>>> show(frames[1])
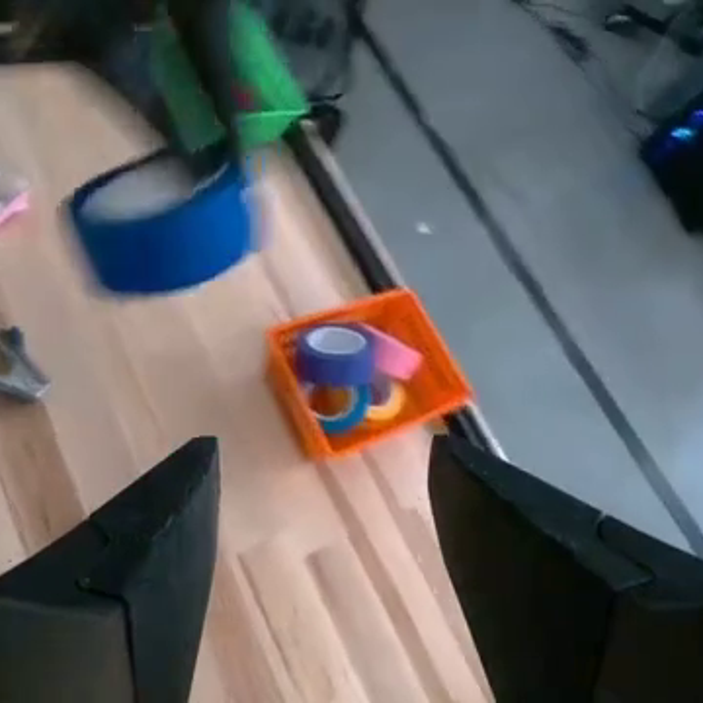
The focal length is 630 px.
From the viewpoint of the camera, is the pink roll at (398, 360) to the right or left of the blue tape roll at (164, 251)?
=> right
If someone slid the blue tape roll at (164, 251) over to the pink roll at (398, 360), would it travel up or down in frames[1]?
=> down
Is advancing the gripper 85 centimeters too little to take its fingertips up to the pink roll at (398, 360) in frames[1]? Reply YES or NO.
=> NO
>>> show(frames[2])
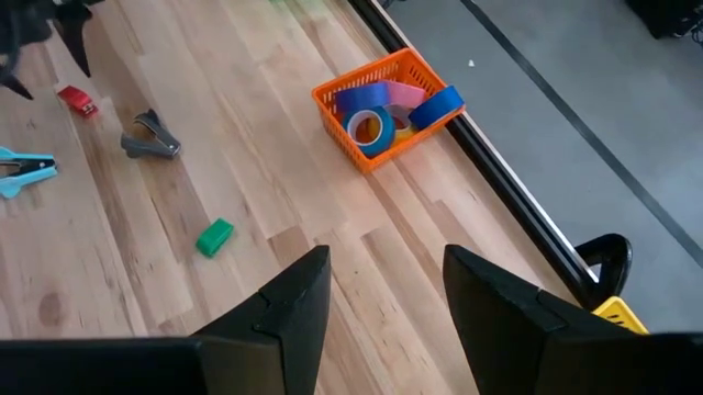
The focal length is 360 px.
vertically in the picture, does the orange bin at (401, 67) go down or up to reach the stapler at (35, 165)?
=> down
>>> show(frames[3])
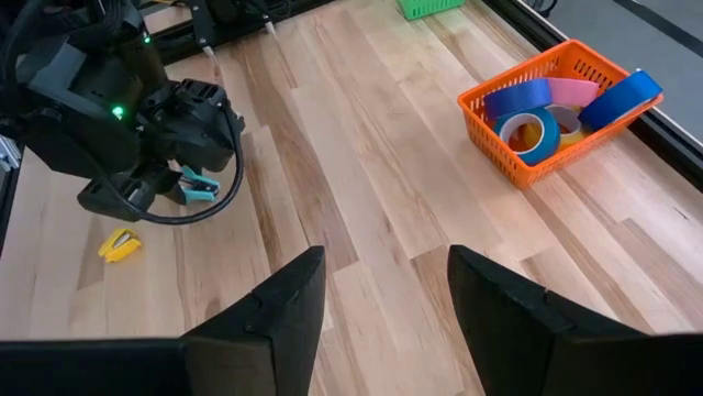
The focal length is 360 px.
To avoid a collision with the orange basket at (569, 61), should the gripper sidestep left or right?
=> left
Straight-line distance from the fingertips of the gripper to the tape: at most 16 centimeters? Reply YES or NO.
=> NO
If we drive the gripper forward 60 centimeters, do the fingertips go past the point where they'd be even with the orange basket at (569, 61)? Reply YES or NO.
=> YES
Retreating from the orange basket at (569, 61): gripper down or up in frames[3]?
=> down
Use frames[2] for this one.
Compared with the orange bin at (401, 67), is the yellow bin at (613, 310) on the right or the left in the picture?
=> right
